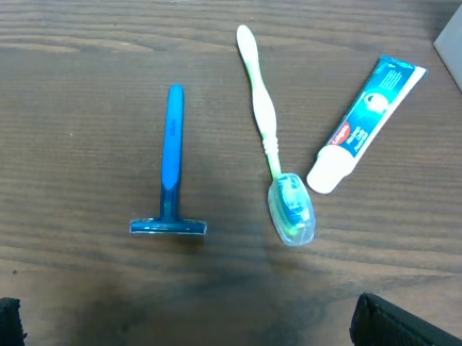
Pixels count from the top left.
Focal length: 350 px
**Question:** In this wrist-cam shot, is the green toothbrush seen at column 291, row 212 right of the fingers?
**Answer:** yes

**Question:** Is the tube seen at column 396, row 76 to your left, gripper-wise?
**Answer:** no

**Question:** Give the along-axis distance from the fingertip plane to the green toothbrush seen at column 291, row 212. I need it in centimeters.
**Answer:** Looks like 9.0 centimeters.

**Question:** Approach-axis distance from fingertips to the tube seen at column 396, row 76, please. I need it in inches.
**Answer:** 7.1 inches or so.

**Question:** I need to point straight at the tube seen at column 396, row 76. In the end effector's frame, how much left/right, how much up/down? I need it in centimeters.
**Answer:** Go 15.2 centimeters to the right and 4.0 centimeters up.

